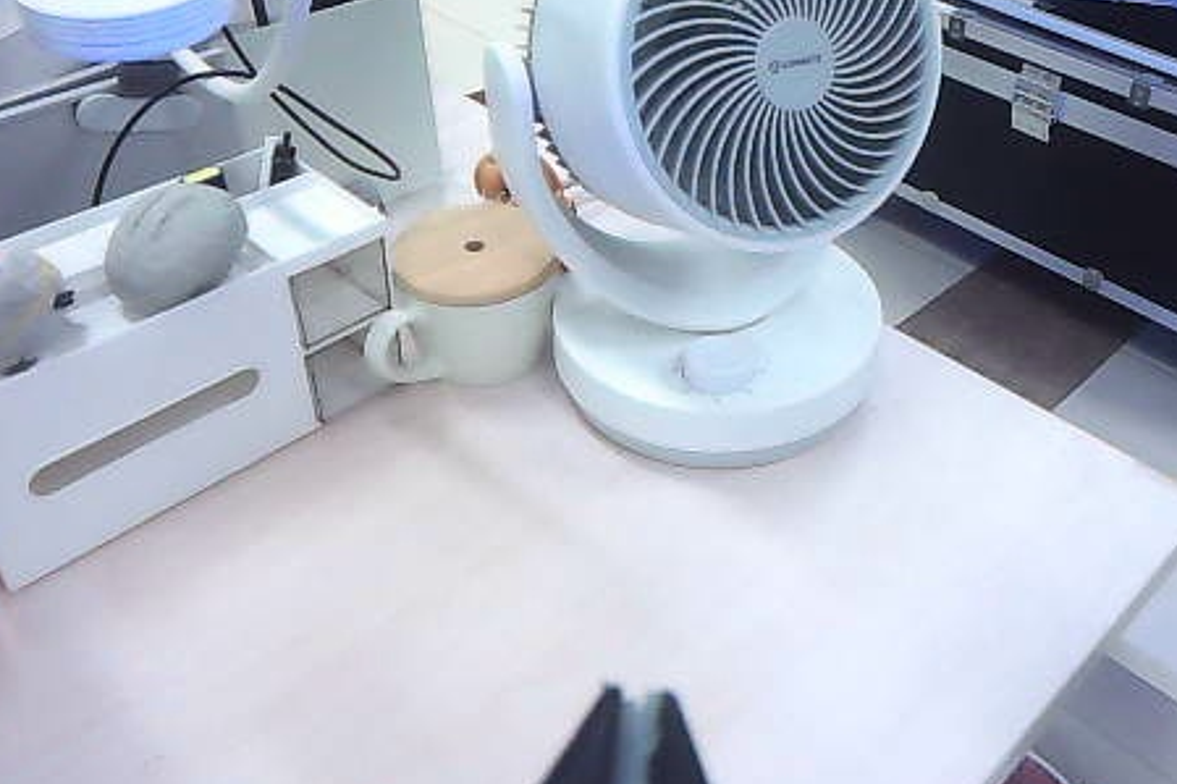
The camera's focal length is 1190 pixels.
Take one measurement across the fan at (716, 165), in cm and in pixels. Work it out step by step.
Real size ≈ 22.5 cm
Endpoints: (515, 191), (921, 140)
Size in pixels = √((921 − 515)² + (191 − 140)²) = 409 px
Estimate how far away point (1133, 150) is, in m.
1.817
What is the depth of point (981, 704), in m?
0.569
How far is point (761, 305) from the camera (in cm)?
71.9
